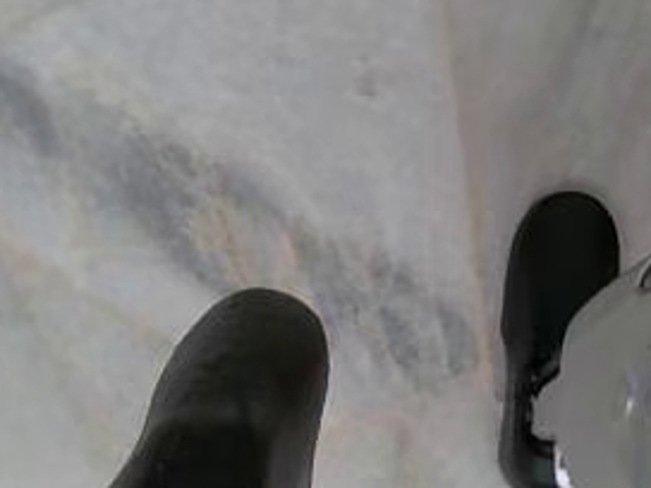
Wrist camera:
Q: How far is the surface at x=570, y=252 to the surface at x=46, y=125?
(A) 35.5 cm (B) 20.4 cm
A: (A) 35.5 cm
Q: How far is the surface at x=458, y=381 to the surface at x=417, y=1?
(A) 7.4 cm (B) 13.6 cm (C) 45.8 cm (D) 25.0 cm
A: (D) 25.0 cm
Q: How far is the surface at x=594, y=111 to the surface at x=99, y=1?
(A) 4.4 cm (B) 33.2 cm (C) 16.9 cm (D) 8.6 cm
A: (B) 33.2 cm
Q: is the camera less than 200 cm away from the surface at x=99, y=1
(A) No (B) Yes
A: (B) Yes
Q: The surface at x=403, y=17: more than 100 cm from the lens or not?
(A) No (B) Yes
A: (A) No
